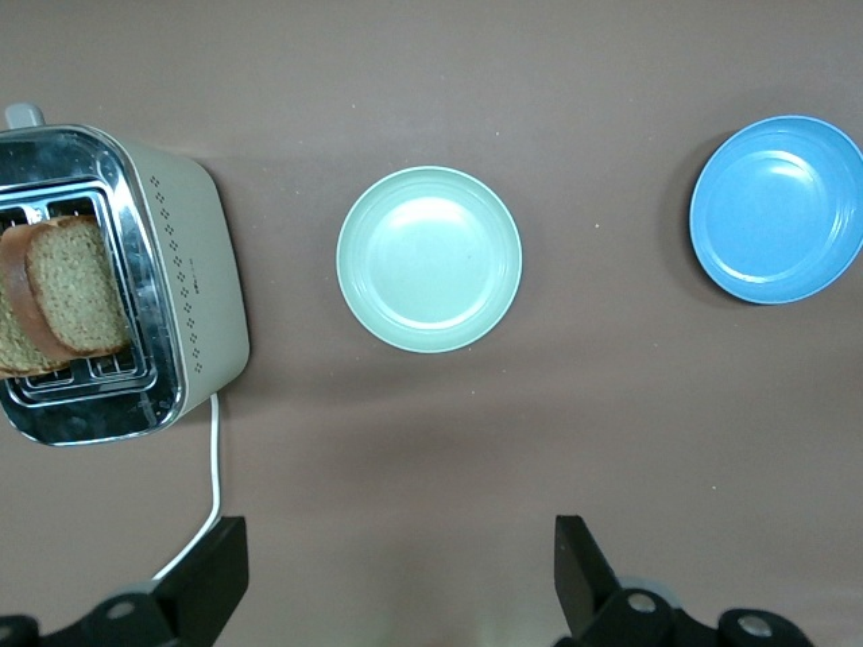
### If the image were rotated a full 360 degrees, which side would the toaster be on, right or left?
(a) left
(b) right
a

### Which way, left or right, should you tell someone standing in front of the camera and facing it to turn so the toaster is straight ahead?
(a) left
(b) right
b

